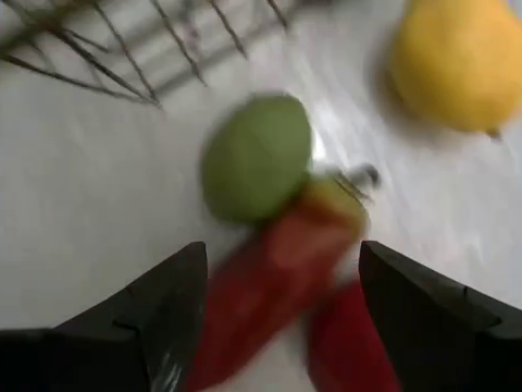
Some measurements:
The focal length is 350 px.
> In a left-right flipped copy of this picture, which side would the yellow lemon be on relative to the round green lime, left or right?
left
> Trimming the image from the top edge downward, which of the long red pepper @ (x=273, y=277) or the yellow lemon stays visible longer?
the long red pepper
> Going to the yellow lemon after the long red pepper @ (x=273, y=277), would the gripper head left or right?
right
